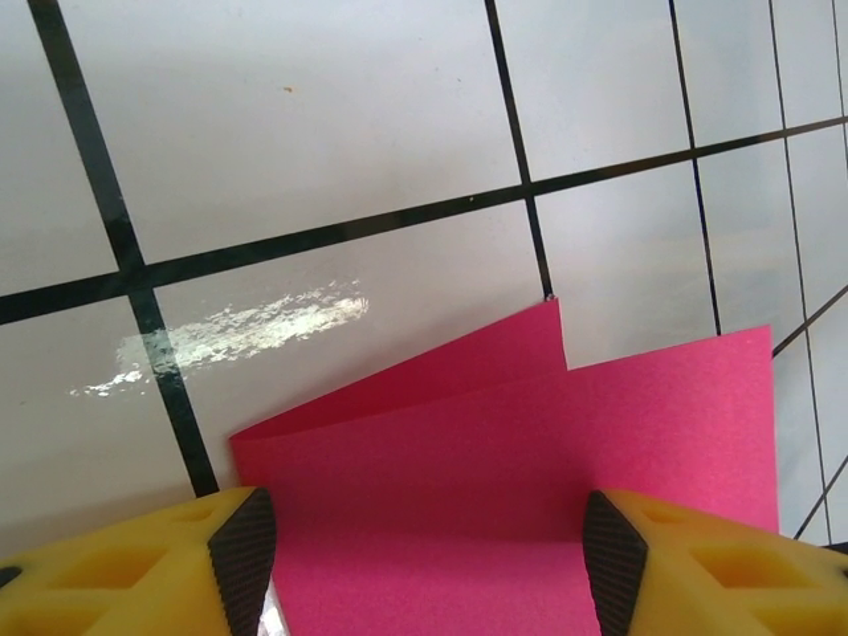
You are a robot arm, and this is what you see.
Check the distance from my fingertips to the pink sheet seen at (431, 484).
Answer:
0.5 centimeters
